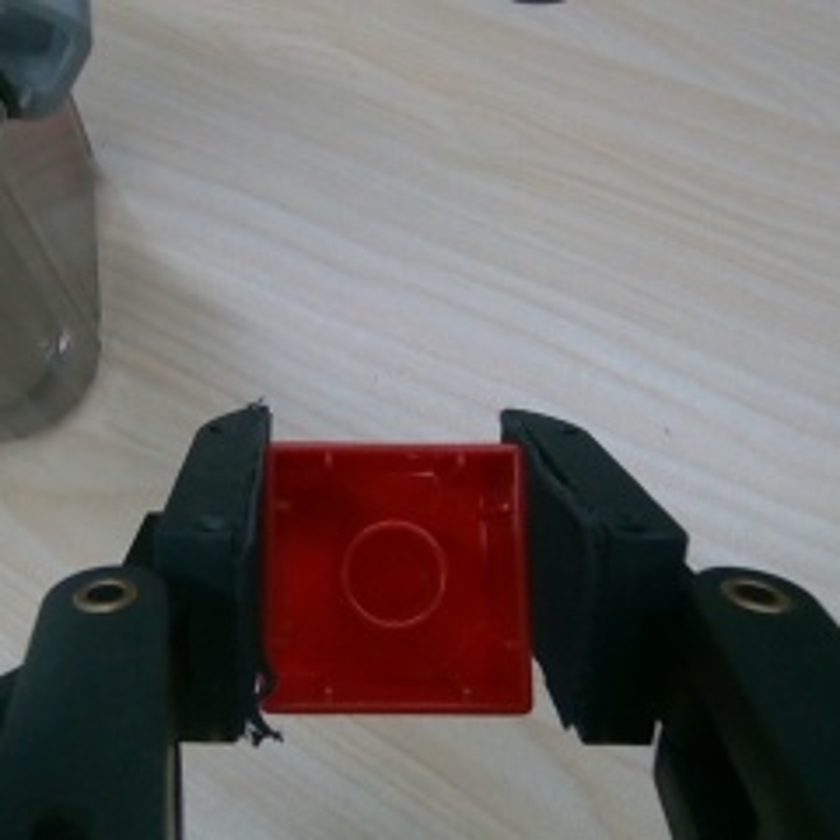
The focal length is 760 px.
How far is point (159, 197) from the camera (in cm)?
26.5
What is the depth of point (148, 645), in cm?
6.2
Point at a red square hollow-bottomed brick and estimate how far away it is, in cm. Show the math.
Position in the image: (397, 568)
Edges: (397, 446), (397, 712)
Span in the image = 712 - 446 = 266 px
Actual span ≈ 3.1 cm
Depth = focal length × actual span / span in the image = 760 × 3.1 / 266 = 8.9 cm
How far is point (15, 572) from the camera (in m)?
0.215
